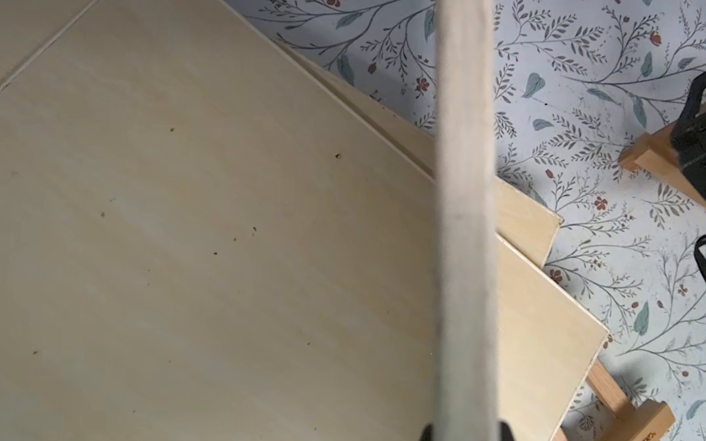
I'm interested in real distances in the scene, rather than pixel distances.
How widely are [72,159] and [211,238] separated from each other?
7.4 centimetres

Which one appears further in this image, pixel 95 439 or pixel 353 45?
pixel 353 45

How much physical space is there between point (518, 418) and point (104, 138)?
1.004 feet

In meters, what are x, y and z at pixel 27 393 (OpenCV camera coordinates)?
(-0.153, 0.078, 0.267)

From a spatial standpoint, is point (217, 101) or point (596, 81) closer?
point (217, 101)

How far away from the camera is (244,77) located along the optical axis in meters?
0.264

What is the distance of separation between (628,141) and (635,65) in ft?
0.279

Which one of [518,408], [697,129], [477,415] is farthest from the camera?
[518,408]

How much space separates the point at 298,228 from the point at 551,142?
10.95 inches

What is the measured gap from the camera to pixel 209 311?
0.270 metres

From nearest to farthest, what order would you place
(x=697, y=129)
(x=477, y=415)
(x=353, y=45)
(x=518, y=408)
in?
1. (x=477, y=415)
2. (x=697, y=129)
3. (x=518, y=408)
4. (x=353, y=45)

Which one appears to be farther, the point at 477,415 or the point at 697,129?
the point at 697,129

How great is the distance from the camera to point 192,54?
10.36 inches

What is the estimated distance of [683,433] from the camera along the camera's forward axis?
0.390m

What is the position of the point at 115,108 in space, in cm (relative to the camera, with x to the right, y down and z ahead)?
(-11.8, -5.5, 26.3)

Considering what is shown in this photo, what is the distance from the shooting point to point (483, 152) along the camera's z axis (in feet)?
0.197

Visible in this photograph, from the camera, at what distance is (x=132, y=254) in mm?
267

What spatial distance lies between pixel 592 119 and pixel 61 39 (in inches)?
16.51

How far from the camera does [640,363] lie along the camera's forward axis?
395 mm

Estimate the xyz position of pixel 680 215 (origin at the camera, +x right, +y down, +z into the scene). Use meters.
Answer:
(0.351, -0.003, 0.410)

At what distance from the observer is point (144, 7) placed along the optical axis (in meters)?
0.262

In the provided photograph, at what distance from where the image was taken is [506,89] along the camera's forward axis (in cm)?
41.2

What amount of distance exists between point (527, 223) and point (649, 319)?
0.659 ft
